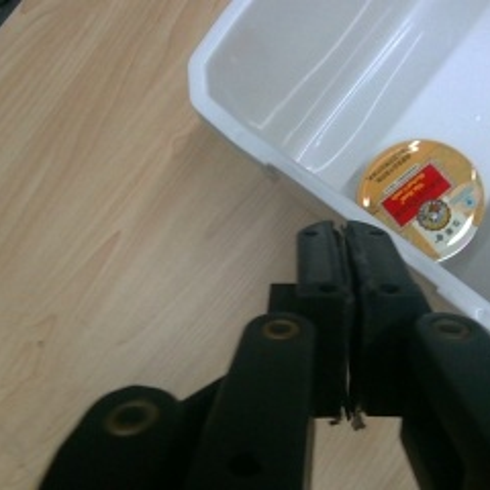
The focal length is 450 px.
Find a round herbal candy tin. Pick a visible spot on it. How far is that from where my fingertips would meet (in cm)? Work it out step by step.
Where the fingertips would meet: at (335, 274), depth: about 11.4 cm
Round herbal candy tin: at (419, 188), depth: about 24.4 cm
Forward = object depth - fingertip depth = 24.4 - 11.4 = 13.0 cm
Right of the fingertips: about 5.7 cm
Down from the fingertips: about -3.9 cm
Total distance = sqrt(forward^2 + right^2 + down^2) = sqrt(13.0^2 + 5.7^2 + (-3.9)^2) = 14.7 cm
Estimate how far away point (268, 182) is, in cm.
29.2
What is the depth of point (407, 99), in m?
0.284
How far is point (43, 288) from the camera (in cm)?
30.6
